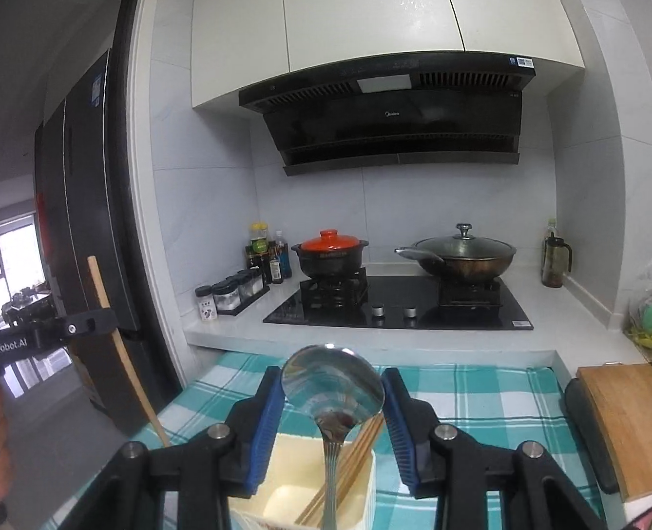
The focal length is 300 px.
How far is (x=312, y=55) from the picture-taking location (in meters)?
0.707

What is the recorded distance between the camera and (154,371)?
2.903ft

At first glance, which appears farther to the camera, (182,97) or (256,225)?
(256,225)

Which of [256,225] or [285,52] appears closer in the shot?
[285,52]

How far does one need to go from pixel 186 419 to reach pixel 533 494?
2.150 ft

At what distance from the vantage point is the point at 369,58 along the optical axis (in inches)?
26.61

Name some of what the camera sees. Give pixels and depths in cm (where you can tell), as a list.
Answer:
- dark fridge [88, 229]: 85.4 cm
- stove [399, 303]
- wooden cutting board [638, 425]
- cream box [307, 517]
- metal spoon [331, 386]: 11.2 cm

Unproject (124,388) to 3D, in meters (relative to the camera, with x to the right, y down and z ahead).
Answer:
(-0.916, 0.532, 1.043)

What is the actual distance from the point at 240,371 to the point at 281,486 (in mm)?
389

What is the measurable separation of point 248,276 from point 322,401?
972mm

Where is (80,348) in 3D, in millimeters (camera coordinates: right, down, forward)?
(-1348, 412, 1175)

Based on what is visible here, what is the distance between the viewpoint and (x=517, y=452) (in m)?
0.058

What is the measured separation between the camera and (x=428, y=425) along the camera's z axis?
77 millimetres

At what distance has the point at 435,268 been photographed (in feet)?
2.607

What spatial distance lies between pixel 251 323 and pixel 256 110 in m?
0.700

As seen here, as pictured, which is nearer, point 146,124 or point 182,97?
point 146,124

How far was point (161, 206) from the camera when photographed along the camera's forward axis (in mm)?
781

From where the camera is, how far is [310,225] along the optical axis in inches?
49.52
